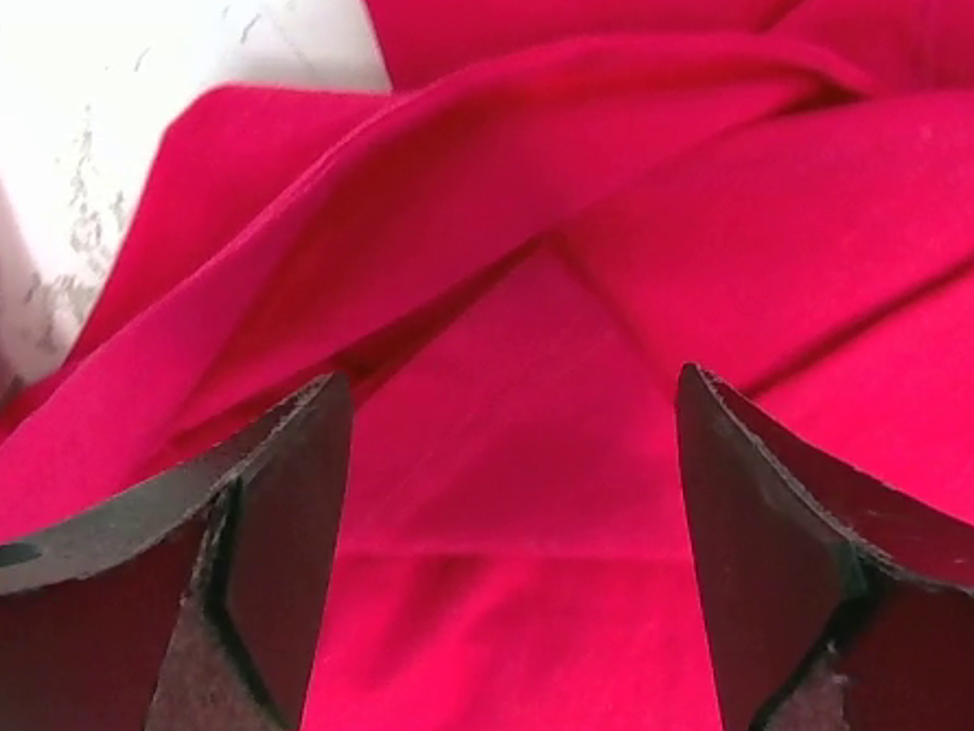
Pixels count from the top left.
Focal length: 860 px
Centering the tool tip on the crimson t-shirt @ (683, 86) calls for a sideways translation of 3.1 cm to the right.
